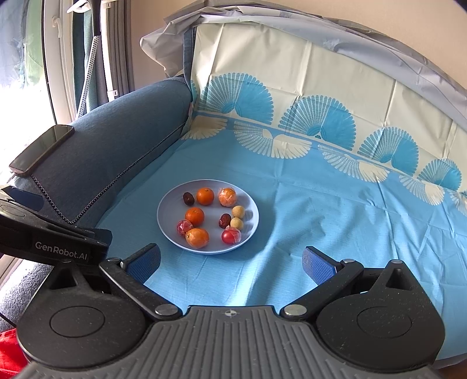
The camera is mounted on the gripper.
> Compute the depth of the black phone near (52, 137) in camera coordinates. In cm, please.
Maybe 31.2 cm.
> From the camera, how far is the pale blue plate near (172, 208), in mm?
About 413 mm.
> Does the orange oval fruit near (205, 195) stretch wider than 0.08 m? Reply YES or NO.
NO
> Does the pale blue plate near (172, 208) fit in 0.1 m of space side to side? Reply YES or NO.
NO
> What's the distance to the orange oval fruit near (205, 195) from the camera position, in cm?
Maybe 43.4 cm.
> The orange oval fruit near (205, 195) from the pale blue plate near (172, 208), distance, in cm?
7.0 cm or so.
